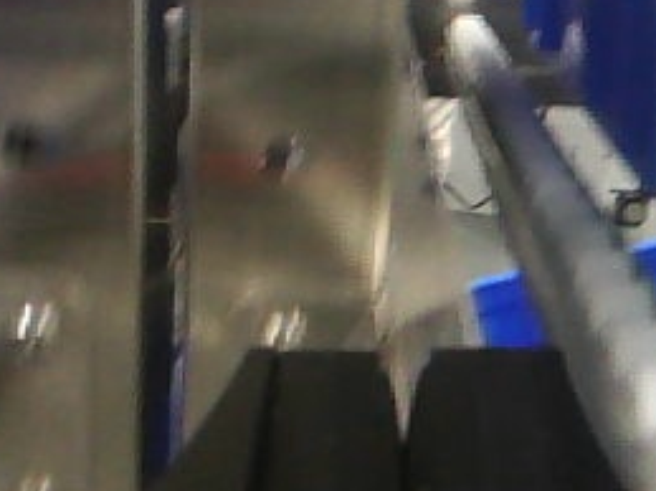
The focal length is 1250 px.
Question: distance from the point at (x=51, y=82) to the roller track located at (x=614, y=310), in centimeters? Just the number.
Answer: 21.1

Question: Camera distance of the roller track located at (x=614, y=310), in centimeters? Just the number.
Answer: 41.0

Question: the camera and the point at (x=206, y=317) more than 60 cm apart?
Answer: no

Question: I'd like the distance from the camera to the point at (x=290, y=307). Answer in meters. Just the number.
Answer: 0.305

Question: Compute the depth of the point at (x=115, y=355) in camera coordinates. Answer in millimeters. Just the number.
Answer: 309

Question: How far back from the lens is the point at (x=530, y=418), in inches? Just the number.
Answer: 4.0

